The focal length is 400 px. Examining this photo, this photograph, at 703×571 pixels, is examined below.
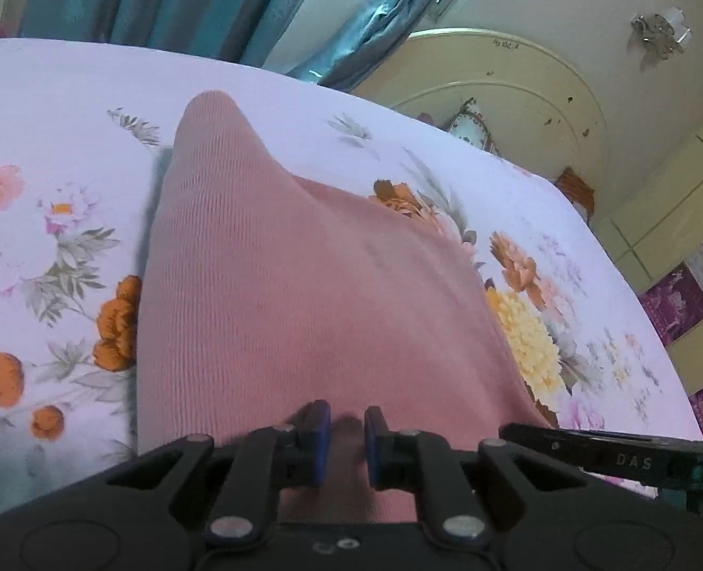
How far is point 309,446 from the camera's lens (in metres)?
0.101

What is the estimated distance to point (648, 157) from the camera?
1.849 m

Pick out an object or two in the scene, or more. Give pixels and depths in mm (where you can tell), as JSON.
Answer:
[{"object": "floral bedsheet", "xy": [29, 120]}, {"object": "cream headboard", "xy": [516, 84], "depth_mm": 1395}, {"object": "small pink knit garment", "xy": [279, 290], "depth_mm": 181}]

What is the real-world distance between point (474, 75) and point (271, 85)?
1.253 meters

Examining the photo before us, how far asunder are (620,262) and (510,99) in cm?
147.0

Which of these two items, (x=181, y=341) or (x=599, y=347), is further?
(x=599, y=347)

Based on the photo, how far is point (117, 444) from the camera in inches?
5.18

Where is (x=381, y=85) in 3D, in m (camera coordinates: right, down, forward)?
(0.109, -0.734, 1.316)

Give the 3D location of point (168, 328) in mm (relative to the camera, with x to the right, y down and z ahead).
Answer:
(-72, 16, 144)

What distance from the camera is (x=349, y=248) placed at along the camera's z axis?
0.793 feet

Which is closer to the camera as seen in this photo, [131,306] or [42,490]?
[42,490]

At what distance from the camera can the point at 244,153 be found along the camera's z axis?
0.214m

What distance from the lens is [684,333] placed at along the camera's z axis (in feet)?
5.863

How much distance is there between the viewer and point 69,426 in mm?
125

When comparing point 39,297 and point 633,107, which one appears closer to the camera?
point 39,297

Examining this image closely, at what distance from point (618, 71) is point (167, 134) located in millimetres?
2075

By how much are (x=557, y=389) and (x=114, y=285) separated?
0.371 m

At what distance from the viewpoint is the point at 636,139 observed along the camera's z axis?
68.62 inches
